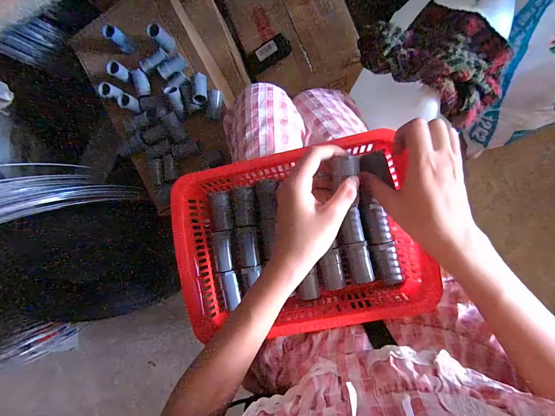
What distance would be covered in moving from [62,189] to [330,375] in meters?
0.749

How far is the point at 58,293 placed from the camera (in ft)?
3.086

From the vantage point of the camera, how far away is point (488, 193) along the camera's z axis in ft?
2.903

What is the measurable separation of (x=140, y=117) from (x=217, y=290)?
0.398m

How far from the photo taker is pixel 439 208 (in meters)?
0.247

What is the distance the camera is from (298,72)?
666 mm

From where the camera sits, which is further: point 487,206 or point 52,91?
point 487,206

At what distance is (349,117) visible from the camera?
1.387ft

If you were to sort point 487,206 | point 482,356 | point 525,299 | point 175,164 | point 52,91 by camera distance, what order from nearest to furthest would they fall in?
point 525,299
point 482,356
point 175,164
point 52,91
point 487,206

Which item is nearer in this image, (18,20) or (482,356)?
(482,356)

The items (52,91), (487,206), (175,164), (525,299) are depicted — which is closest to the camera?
(525,299)

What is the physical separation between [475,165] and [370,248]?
0.766 m

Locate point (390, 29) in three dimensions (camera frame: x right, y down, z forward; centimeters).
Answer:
(16.5, -26.2, 40.3)

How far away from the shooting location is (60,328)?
37.94 inches

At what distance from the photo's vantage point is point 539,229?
0.831m

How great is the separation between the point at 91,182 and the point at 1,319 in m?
0.565

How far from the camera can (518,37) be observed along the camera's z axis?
51.7 centimetres

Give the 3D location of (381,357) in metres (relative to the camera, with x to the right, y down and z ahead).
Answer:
(0.095, 0.137, 0.251)

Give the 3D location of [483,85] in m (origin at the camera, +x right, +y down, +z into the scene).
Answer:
(0.290, -0.172, 0.387)

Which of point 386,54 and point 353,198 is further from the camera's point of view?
point 386,54

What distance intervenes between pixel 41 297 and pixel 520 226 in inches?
61.62

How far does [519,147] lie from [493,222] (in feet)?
0.790

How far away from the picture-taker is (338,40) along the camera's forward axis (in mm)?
651
